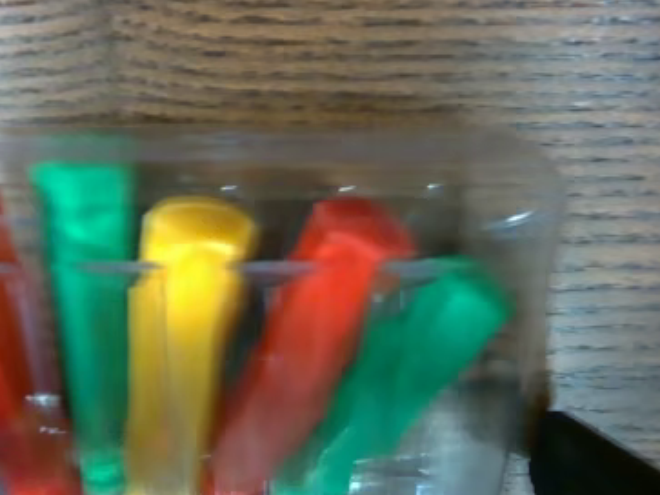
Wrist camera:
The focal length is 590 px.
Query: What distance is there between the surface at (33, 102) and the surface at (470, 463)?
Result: They're about 8.9 centimetres apart.
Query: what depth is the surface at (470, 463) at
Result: 10.5 centimetres, roughly.
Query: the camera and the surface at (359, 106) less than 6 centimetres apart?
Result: nope
